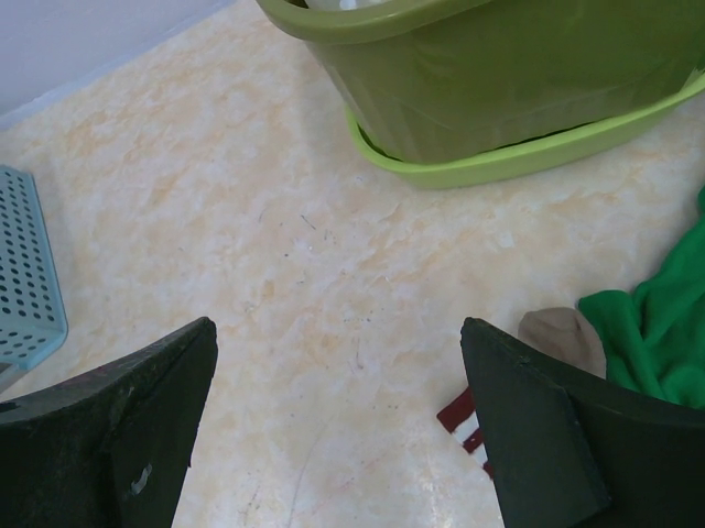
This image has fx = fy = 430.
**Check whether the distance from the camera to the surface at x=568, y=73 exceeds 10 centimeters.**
yes

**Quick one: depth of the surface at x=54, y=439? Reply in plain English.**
Looks like 6.5 centimeters.

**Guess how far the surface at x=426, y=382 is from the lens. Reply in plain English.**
It's 34.2 centimeters away.

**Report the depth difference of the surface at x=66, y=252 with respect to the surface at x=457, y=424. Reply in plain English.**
Approximately 21.6 centimeters.

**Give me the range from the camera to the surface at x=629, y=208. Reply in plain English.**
That's 33.3 centimeters.

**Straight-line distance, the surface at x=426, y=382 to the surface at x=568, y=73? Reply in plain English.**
They're about 23.3 centimeters apart.

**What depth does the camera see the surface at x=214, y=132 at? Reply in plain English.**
About 51.3 centimeters from the camera.

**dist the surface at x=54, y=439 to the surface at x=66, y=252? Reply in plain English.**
Best guess: 56.4 centimeters.

